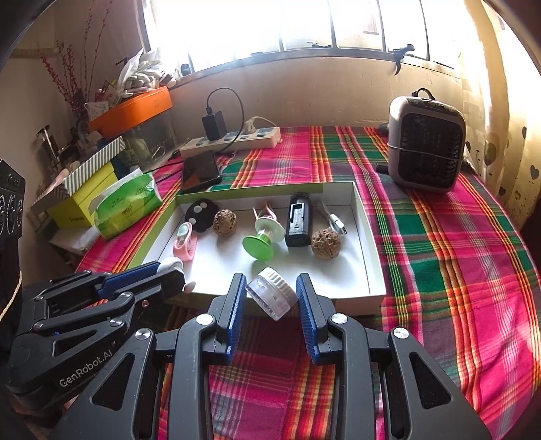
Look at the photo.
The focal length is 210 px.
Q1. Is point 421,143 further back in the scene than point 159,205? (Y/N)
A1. N

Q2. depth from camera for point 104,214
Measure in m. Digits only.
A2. 0.281

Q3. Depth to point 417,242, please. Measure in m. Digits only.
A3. 0.188

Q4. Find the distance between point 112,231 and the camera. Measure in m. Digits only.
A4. 0.284

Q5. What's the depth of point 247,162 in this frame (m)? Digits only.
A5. 0.377

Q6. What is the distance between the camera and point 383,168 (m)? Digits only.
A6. 0.292

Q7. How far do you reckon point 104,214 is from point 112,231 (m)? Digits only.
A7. 0.036

